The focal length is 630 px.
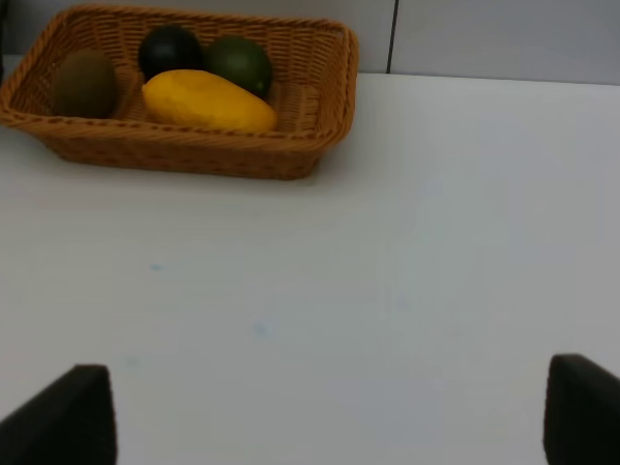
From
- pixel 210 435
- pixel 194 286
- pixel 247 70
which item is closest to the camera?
pixel 210 435

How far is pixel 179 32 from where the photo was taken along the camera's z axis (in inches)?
23.43

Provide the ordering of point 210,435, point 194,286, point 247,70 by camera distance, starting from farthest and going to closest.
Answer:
point 247,70
point 194,286
point 210,435

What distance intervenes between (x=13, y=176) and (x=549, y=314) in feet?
1.495

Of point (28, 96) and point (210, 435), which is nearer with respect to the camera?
point (210, 435)

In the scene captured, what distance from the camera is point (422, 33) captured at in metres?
0.660

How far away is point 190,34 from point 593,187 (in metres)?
0.398

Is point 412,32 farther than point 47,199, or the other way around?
point 412,32

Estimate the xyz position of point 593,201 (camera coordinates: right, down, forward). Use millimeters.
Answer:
(250, -27, 560)

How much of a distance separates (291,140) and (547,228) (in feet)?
0.748

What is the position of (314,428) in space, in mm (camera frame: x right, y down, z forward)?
(3, 125, 404)

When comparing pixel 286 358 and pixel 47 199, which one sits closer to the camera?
pixel 286 358

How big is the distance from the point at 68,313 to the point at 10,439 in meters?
0.382

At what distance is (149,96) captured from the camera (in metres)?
0.554

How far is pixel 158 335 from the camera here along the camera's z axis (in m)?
0.448

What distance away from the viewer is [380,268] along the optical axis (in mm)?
497

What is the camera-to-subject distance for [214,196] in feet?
1.794

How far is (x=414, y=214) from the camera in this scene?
0.539 m

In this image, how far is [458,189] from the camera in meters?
0.564

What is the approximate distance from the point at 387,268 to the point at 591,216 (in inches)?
7.52

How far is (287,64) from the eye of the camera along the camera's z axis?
654 millimetres

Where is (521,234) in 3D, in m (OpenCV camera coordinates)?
(0.176, 0.002, 0.529)

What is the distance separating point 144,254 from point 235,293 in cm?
8.3
